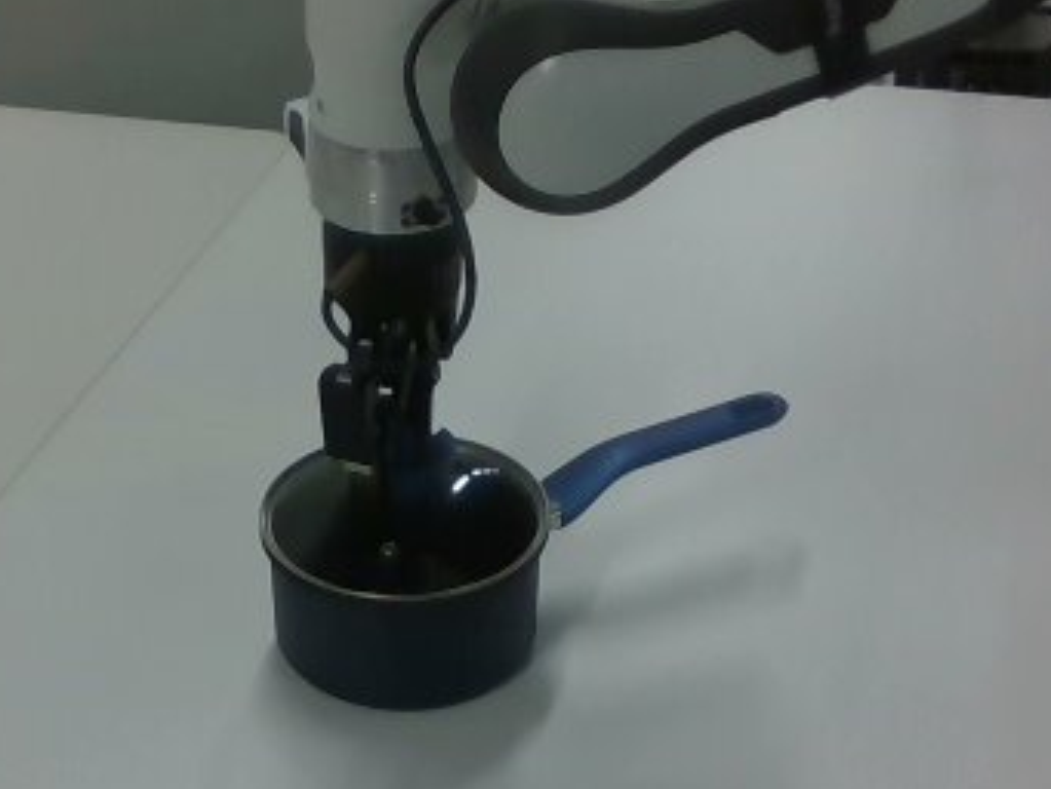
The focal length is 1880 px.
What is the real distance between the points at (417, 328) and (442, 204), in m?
0.10
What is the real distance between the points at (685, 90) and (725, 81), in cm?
1.7
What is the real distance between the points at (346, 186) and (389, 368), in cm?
11.5
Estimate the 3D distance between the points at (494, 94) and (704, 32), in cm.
9.0
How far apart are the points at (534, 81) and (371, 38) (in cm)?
11.4
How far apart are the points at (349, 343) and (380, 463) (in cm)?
7.9
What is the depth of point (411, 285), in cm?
97.1
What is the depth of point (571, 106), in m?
0.80
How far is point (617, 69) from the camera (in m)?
0.79
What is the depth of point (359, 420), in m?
0.99
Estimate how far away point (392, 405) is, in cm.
102.0
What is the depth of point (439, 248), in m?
0.97
